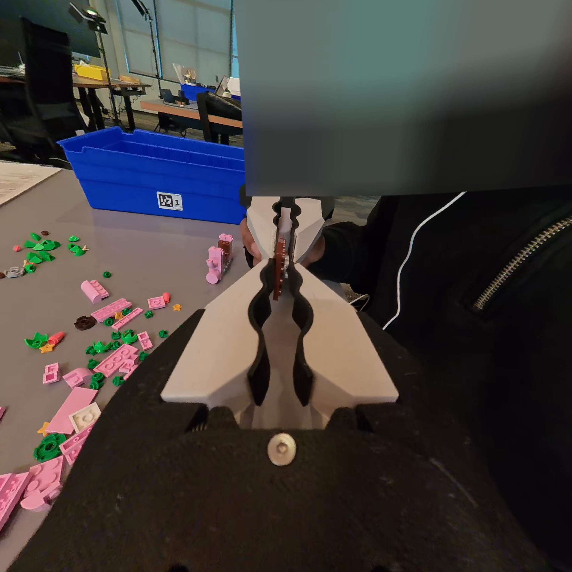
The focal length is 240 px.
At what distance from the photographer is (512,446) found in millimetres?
159

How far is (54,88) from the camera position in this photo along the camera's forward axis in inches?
61.65

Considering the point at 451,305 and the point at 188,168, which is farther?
the point at 188,168

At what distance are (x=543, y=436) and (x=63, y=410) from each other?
1.048 feet

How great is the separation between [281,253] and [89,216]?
0.43 metres

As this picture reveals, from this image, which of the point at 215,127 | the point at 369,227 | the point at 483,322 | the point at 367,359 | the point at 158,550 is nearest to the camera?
the point at 158,550

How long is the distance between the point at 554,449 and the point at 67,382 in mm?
334

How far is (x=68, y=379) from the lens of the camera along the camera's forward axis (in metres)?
0.19

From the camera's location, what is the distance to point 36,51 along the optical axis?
135.5cm

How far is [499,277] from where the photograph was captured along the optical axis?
0.584 ft

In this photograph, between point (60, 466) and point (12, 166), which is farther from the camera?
point (12, 166)

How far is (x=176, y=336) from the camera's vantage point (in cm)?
8.2

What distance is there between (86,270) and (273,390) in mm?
277

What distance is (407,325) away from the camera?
25.5 cm

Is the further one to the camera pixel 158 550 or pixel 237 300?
pixel 237 300

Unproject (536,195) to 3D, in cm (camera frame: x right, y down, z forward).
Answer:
(17.3, -6.2, 16.6)

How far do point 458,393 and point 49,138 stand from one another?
2369mm

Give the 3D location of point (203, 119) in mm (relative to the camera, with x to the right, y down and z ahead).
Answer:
(-474, -962, 1385)

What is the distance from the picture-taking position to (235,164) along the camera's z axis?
0.58 metres

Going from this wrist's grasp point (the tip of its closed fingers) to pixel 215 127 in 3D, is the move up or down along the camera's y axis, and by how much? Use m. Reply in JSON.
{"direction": "up", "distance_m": 0.949}

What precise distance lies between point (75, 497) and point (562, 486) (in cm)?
22.7

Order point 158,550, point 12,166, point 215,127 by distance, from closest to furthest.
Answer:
point 158,550 → point 12,166 → point 215,127

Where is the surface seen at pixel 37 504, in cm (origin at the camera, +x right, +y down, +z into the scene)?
(-14.0, 12.3, 13.5)

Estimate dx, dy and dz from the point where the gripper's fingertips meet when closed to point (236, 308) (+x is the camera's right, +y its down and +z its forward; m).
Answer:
(-0.019, 0.023, -0.058)

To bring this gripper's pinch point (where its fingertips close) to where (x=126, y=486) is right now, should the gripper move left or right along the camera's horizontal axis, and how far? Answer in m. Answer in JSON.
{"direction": "left", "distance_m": 0.030}

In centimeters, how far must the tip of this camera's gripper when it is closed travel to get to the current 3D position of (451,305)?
16.3

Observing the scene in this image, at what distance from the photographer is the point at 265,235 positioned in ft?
0.55
